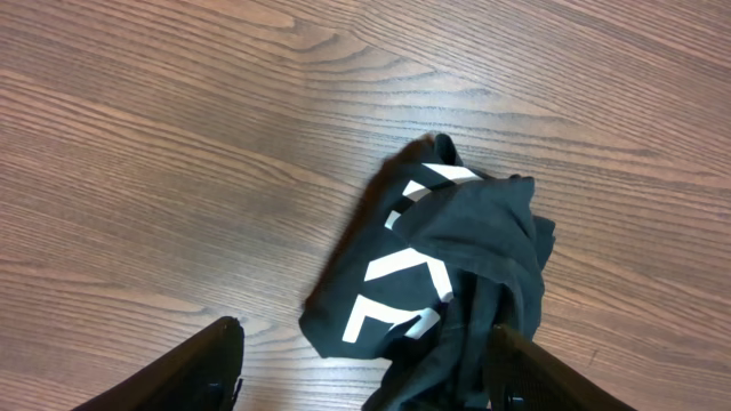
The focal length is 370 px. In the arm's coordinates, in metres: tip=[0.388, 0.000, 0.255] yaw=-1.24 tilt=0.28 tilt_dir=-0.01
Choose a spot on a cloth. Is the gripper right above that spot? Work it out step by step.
Cloth: at (432, 273)
Going straight down, the gripper lands at: (339, 190)
Offset right in the image ≈ 0.074 m
Offset up in the image ≈ -0.059 m
Image right, in the arm's axes = (cos(yaw), sin(yaw)) = (cos(-1.24), sin(-1.24)) = (0.325, -0.946)
Image up, in the arm's axes = (-sin(yaw), cos(yaw)) = (0.946, 0.325)
Move = offset right × image right + offset up × image up = 0.074 × (0.325, -0.946) + (-0.059) × (0.946, 0.325) = (-0.032, -0.089) m
Goal = tip + move = (0.388, 0.000) + (-0.032, -0.089) = (0.356, -0.089) m
Distance to move = √((-0.032)² + (-0.089)²) = 0.095 m
Lined up (within 0.02 m)? 0.095 ≥ 0.02, so no
